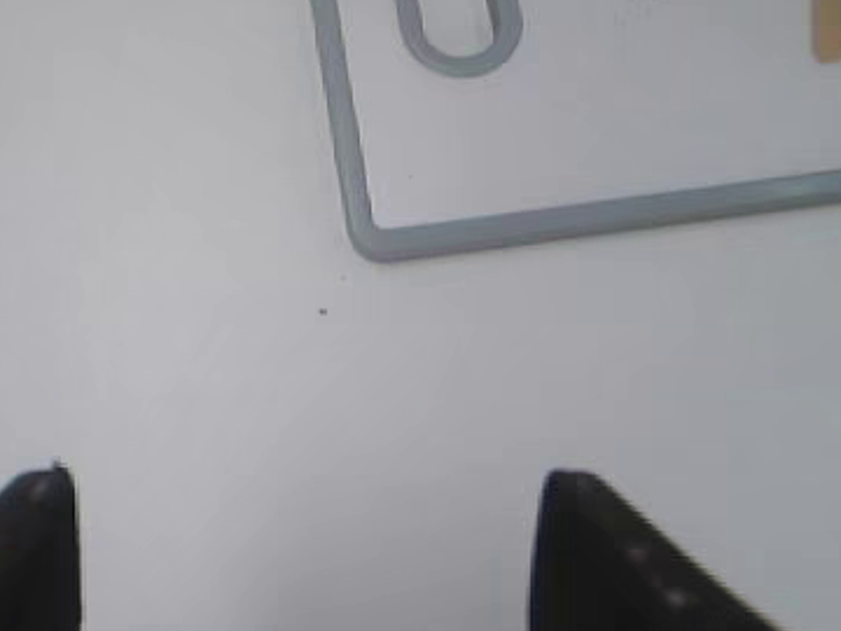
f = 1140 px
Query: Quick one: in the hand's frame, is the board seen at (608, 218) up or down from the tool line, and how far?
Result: Down: 4.3 cm
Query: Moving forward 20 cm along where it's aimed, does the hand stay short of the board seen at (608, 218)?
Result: Yes
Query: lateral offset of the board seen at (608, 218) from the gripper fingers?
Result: Right: 9.8 cm
